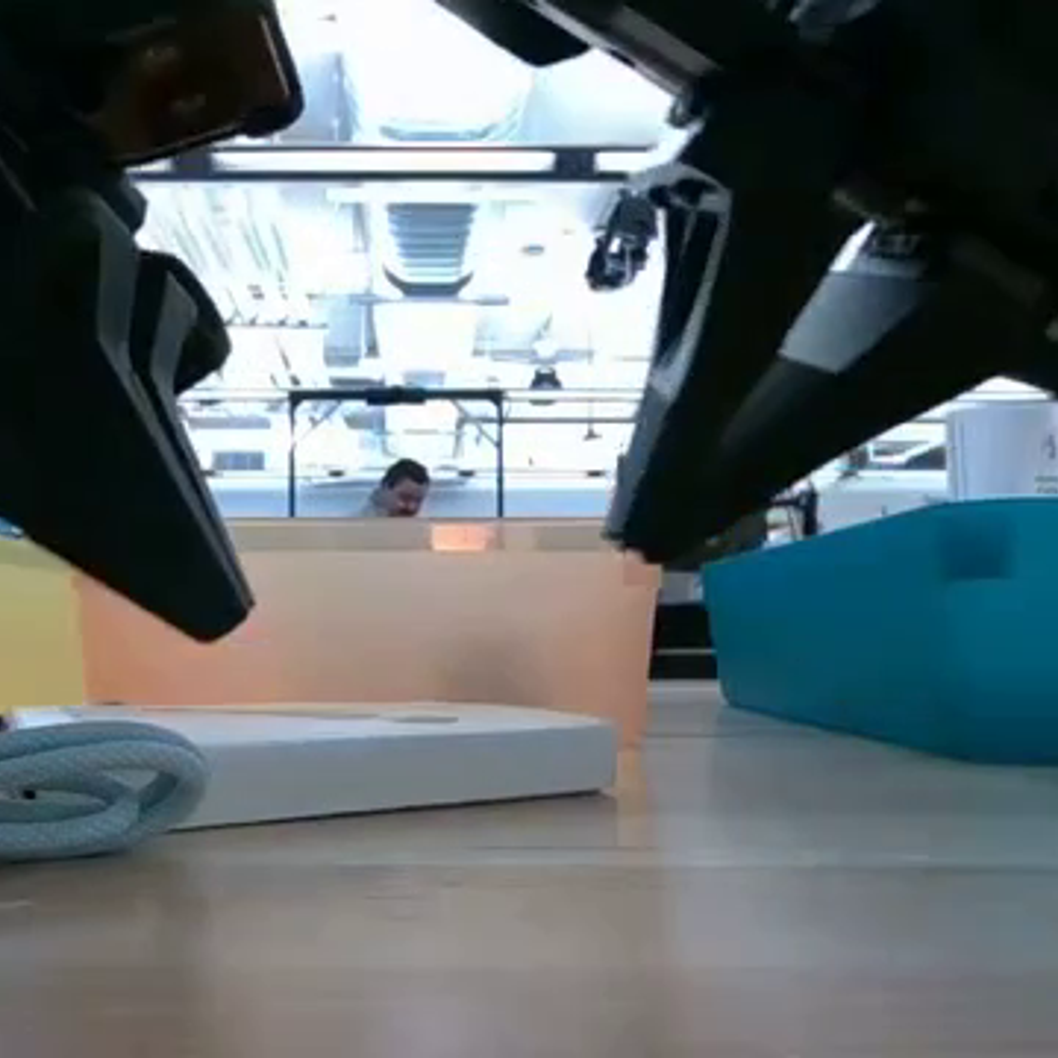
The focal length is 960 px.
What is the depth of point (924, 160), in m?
0.157
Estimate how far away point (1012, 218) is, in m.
0.160
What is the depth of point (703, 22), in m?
0.161
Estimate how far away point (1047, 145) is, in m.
0.152
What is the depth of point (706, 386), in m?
0.165
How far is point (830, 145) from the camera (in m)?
0.151
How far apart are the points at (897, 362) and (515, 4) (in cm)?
10.1
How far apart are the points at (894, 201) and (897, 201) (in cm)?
0.1
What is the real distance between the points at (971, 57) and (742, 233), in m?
0.039
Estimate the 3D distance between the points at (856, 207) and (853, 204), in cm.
0.1
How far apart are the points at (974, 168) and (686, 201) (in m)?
0.049
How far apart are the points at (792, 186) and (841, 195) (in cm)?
10.1
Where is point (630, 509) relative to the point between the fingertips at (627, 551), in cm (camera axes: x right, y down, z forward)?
-0.2, -0.8, -1.2
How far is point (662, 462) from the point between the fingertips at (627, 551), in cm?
2.5
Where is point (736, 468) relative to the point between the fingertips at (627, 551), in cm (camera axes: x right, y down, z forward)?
1.5, -1.5, -2.1
